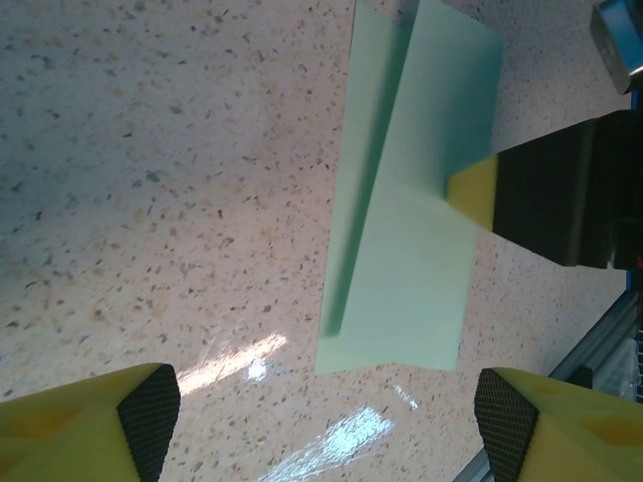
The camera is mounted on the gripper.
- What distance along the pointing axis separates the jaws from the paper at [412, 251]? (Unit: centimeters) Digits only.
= 14.2
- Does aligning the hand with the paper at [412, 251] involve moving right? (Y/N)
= Y
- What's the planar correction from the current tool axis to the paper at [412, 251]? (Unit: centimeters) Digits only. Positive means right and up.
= (5.1, -4.1)
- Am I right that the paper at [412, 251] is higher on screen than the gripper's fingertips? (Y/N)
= Y
